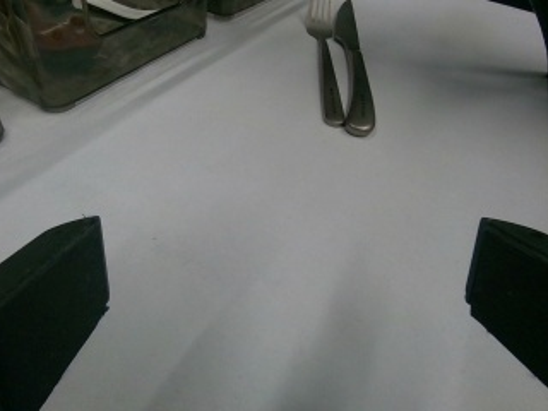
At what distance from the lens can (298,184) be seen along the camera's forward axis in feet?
0.635

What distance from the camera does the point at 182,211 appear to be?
16.8 centimetres

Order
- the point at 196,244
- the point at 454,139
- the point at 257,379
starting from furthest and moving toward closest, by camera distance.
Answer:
the point at 454,139 > the point at 196,244 > the point at 257,379

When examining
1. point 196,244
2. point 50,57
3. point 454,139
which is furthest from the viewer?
point 454,139

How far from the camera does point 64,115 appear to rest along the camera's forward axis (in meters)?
0.199

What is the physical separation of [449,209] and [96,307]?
17.9cm

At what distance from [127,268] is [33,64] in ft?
0.395

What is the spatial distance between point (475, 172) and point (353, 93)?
91 mm

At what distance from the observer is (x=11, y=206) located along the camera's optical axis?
0.504 ft

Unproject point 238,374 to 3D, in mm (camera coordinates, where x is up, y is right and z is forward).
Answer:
(-57, -12, 125)

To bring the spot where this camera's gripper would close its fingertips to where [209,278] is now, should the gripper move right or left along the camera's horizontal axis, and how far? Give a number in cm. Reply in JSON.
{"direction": "left", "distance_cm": 2.9}

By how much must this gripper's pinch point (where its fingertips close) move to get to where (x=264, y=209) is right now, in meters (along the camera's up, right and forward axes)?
(0.005, -0.008, 0.064)

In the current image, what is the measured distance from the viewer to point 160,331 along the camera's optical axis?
130 mm

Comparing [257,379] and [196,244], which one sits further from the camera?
[196,244]

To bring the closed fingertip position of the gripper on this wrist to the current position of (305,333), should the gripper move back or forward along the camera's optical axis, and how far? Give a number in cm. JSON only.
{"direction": "forward", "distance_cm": 2.6}

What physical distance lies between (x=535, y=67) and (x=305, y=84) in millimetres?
233

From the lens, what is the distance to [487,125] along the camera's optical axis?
0.264m

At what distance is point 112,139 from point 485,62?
0.323 meters

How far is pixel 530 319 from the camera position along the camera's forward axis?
0.073 m

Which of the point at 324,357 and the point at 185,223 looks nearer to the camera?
the point at 324,357

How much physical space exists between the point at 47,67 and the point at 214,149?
0.095m

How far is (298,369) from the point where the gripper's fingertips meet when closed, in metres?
0.052

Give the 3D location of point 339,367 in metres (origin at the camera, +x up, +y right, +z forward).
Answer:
(-0.057, 0.023, 0.133)

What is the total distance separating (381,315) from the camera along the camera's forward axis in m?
0.150

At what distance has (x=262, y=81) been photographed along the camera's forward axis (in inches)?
10.15

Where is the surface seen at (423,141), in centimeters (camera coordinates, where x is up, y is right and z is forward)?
(4.0, 9.4, 23.9)

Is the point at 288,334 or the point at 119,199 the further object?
the point at 119,199
